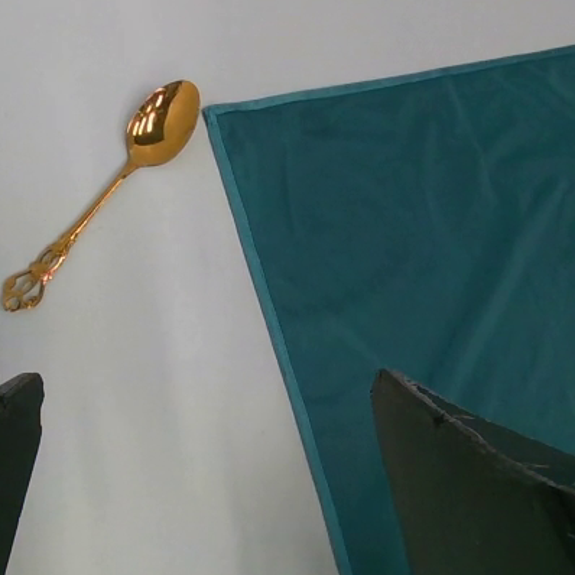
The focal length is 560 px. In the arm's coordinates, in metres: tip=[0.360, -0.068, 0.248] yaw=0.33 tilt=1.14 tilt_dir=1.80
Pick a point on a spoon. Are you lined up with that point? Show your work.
Spoon: pixel (100, 205)
Going straight down, the gripper lands at: (134, 423)
Offset right in the image ~ -0.029 m
Offset up in the image ~ 0.150 m
Image right, in the arm's axes = (cos(yaw), sin(yaw)) = (cos(0.33), sin(0.33)) = (0.946, 0.324)
Image up, in the arm's axes = (-sin(yaw), cos(yaw)) = (-0.324, 0.946)
Move = offset right * image right + offset up * image up = -0.029 * (0.946, 0.324) + 0.150 * (-0.324, 0.946) = (-0.076, 0.133) m
Goal = tip + move = (0.360, -0.068) + (-0.076, 0.133) = (0.284, 0.065) m
Length of the move = sqrt((-0.076)**2 + 0.133**2) = 0.153 m
Lined up (within 0.02 m)? 0.153 >= 0.02, so no
